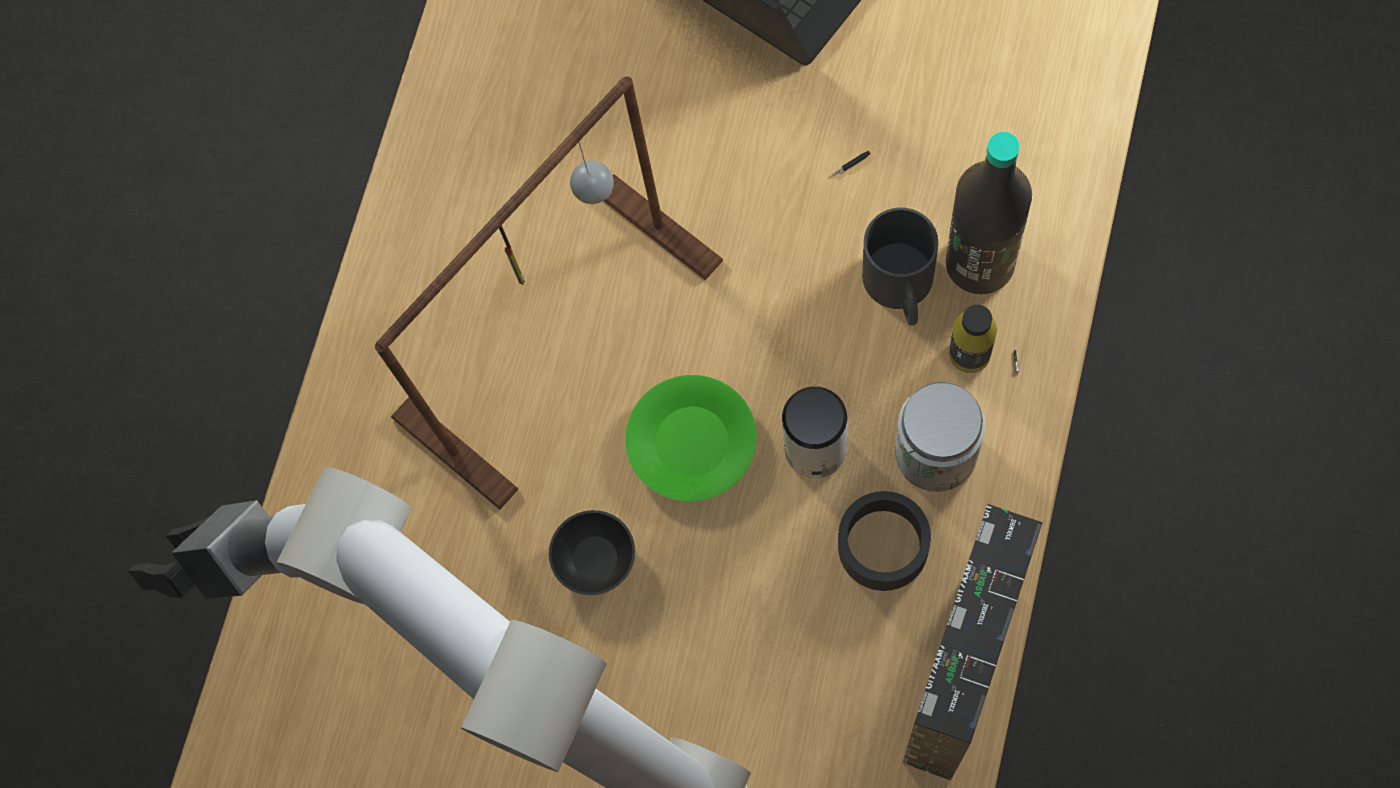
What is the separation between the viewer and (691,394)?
2080mm

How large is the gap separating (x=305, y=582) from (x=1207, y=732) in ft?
4.048

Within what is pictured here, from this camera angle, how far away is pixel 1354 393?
2697 mm

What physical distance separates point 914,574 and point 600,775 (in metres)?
0.545

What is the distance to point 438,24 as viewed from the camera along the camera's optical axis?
2.246 metres

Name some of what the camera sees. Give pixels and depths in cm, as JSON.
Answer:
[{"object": "can", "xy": [815, 431], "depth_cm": 194.3}, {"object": "bowl", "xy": [592, 552], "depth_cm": 204.2}]

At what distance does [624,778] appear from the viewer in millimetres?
1570

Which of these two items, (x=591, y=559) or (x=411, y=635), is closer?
(x=411, y=635)

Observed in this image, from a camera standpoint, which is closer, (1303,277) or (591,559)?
(591,559)

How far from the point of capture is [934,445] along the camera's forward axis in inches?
75.90

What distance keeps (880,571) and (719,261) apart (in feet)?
1.262

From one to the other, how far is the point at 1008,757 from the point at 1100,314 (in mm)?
643

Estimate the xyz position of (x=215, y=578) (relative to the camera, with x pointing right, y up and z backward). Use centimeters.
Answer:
(-42.3, -16.1, -169.2)

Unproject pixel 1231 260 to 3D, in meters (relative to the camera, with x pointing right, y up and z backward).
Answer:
(0.759, 0.191, -2.767)

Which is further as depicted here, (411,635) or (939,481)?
(939,481)

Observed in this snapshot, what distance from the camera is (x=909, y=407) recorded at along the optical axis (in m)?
1.941

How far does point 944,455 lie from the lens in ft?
6.313

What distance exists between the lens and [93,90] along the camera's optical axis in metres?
2.968
